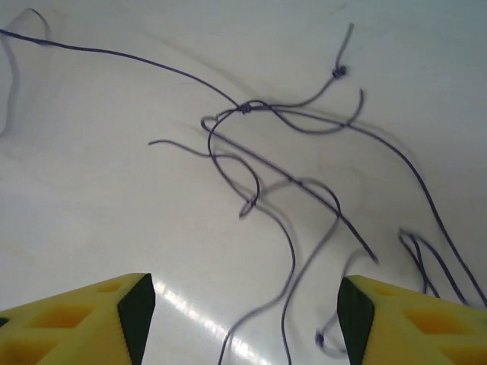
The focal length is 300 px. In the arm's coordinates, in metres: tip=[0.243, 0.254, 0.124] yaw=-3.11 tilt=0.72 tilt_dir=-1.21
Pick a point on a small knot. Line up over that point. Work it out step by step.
Small knot: pixel (338, 72)
Spot straight below the gripper: (289, 266)
Gap right in the image ~ 0.038 m
Gap up in the image ~ 0.132 m
Image right, in the arm's axes = (cos(yaw), sin(yaw)) = (cos(-3.11), sin(-3.11)) = (-1.000, -0.032)
Image up, in the arm's axes = (-sin(yaw), cos(yaw)) = (0.032, -1.000)
Move = gap right * image right + gap up * image up = 0.038 * (-1.000, -0.032) + 0.132 * (0.032, -1.000) = (-0.034, -0.133) m
Goal = tip + move = (0.243, 0.254) + (-0.034, -0.133) = (0.209, 0.121) m
Distance to move = sqrt((-0.034)**2 + (-0.133)**2) = 0.137 m
Lined up to begin with (within 0.02 m)? 0.137 >= 0.02, so no
